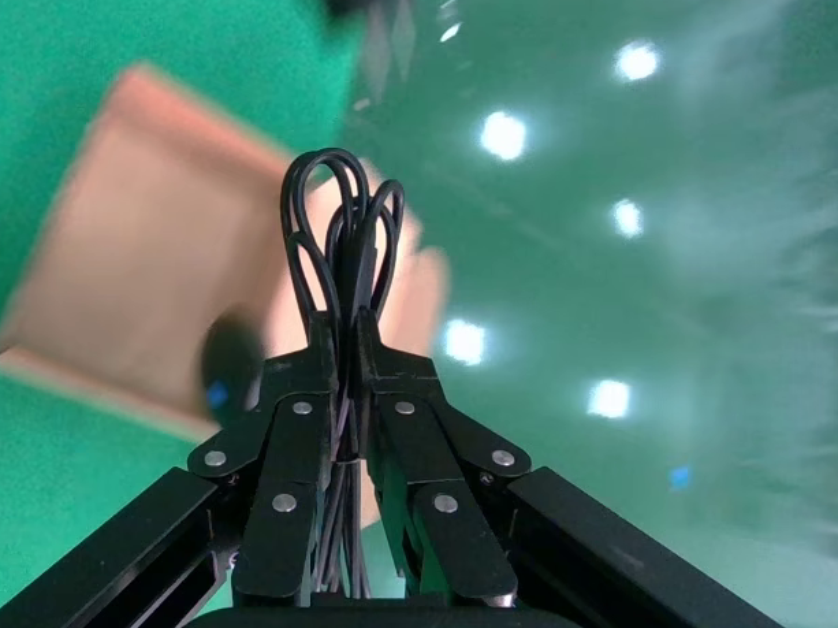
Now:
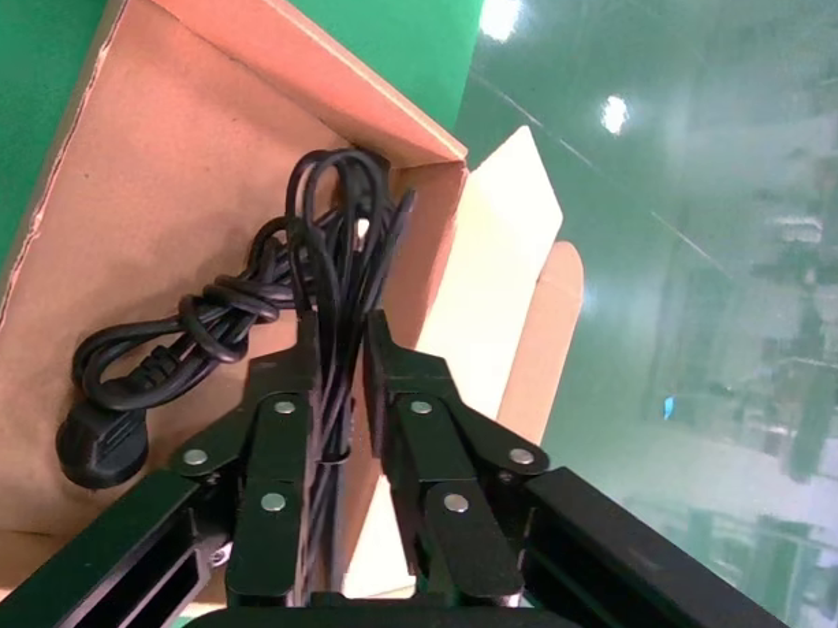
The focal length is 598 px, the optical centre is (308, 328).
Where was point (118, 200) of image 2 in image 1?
[110, 194]
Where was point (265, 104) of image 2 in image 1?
[196, 149]
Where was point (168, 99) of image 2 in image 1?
[139, 144]
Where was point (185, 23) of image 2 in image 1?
[148, 107]
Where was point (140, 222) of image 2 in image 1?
[122, 206]
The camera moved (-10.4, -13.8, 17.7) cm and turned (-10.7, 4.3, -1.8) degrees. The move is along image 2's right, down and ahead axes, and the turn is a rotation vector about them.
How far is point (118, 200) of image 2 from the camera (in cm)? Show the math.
In image 1: (110, 194)
Lens distortion: small
Corrected for the turn = (110, 194) rotated by (10.7, -4.3, 1.8) degrees = (51, 56)
Disparity in y = 56 - 200 = -144 px
Pixels from centre = 56 - 328 = -272 px
Depth = (focal length * move down - pixels from centre * move ahead) / disparity = (598 * (-13.8) - (-272) * 17.7) / (-144) = (-8252.4 - (-4814.4)) / (-144) = -3438 / (-144) = 23.9 cm
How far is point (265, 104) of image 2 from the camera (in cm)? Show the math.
In image 1: (196, 149)
Lens distortion: small
Corrected for the turn = (196, 149) rotated by (10.7, -4.3, 1.8) degrees = (146, 9)
Disparity in x = 146 - 265 = -119 px
Pixels from centre = 146 - 308 = -162 px
Depth = (focal length * move right - pixels from centre * move ahead) / disparity = (598 * (-10.4) - (-162) * 17.7) / (-119) = (-6219.2 - (-2867.4)) / (-119) = -3351.8 / (-119) = 28.2 cm
